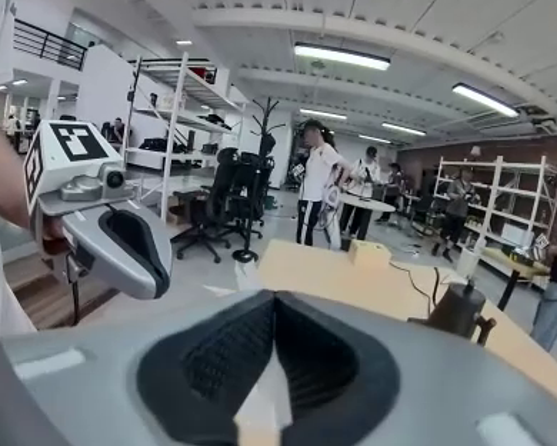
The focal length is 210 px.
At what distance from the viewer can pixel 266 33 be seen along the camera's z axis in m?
2.204

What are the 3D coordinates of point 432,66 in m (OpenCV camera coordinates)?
(2.078, -1.977, 2.001)

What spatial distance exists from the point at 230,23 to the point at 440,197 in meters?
5.347

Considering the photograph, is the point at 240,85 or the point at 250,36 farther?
the point at 240,85

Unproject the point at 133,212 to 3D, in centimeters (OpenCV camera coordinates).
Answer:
(-14.3, -0.6, 18.9)

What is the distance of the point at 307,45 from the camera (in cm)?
194.2

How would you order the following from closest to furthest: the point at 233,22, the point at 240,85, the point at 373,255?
the point at 373,255 < the point at 233,22 < the point at 240,85

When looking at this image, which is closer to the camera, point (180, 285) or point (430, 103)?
point (180, 285)

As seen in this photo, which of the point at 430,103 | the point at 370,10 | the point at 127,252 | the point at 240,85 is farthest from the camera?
the point at 240,85

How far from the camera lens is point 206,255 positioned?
7.401 feet

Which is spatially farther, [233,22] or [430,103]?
[430,103]

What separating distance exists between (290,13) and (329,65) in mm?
1439

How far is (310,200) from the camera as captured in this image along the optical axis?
6.634 ft

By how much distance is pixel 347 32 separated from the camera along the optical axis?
5.502ft

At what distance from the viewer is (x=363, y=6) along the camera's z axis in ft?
4.563

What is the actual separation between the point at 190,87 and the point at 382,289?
107.45 inches

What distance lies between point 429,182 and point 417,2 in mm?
4341

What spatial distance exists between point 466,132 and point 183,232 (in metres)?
6.240

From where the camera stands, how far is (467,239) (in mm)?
3552

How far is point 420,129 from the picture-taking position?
4.400 m

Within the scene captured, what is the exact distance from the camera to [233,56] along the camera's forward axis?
303.3 cm

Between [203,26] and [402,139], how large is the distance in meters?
5.007

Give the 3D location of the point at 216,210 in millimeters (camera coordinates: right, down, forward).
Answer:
(-606, -109, 2053)
